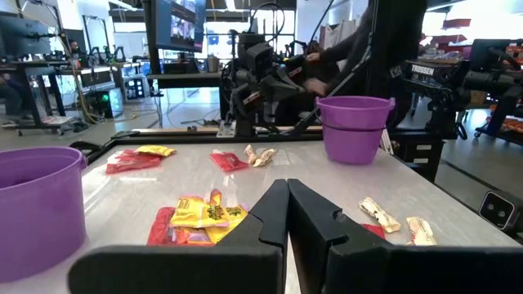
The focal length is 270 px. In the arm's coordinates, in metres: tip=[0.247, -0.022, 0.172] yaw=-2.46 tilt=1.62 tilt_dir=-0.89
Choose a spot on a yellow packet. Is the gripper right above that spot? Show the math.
Yellow packet: pixel (234, 212)
Spot straight below the gripper: below the picture
Error right in the picture ~ -0.055 m
Error up in the picture ~ 0.252 m
Picture right, in the arm's axes = (cos(yaw), sin(yaw)) = (cos(-2.46), sin(-2.46)) = (-0.777, -0.630)
Picture up, in the arm's axes = (-sin(yaw), cos(yaw)) = (0.630, -0.777)
Move = error right * picture right + error up * picture up = -0.055 * (-0.777, -0.630) + 0.252 * (0.630, -0.777) = (0.201, -0.161) m
Target = tip + move = (0.247, -0.022) + (0.201, -0.161) = (0.448, -0.183) m
Length of the move = sqrt(0.201**2 + (-0.161)**2) = 0.258 m
Lined up (within 0.02 m)? 0.258 >= 0.02, so no
